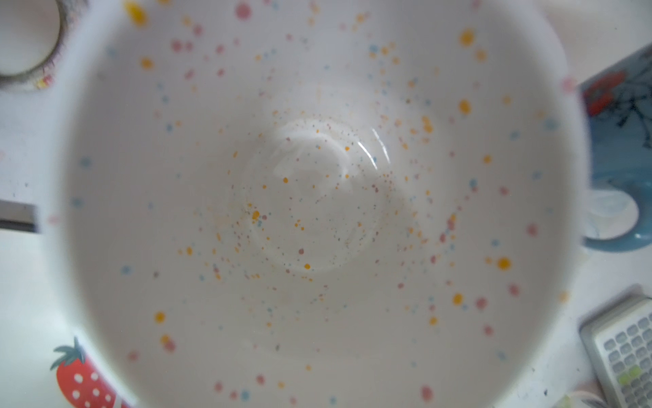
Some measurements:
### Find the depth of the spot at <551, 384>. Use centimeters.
Looks like 23.2 cm.

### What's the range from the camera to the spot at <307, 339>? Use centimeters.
Estimated at 8.1 cm.

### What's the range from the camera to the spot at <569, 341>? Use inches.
Somewhere near 9.2 in.

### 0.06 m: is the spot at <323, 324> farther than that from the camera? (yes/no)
yes

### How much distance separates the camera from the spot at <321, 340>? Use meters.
Close to 0.085 m.

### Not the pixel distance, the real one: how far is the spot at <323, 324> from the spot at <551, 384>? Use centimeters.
That's roughly 30.2 cm.

